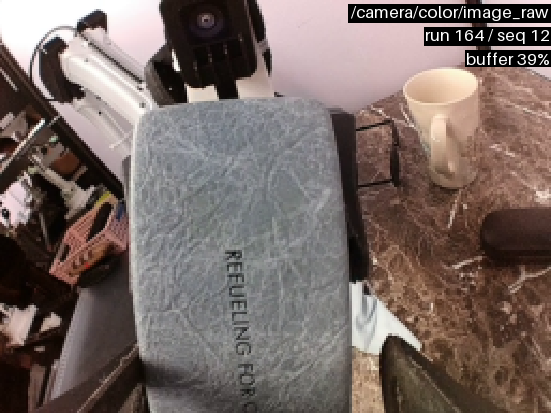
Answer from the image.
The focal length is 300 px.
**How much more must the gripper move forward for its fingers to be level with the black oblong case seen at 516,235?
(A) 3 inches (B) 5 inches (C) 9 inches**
(B)

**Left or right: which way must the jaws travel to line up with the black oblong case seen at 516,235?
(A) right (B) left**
(A)

